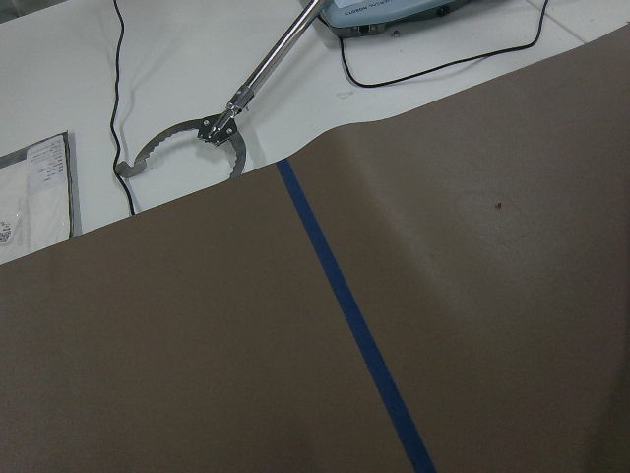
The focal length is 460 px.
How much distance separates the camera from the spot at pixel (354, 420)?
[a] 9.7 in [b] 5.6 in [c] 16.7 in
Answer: a
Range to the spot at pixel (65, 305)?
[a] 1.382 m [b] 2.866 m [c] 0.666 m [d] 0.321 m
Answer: d
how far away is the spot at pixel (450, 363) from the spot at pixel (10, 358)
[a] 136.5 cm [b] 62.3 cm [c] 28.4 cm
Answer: c
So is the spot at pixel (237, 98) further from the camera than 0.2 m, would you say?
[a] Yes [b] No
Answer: a
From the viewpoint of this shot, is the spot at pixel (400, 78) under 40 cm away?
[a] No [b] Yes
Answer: a
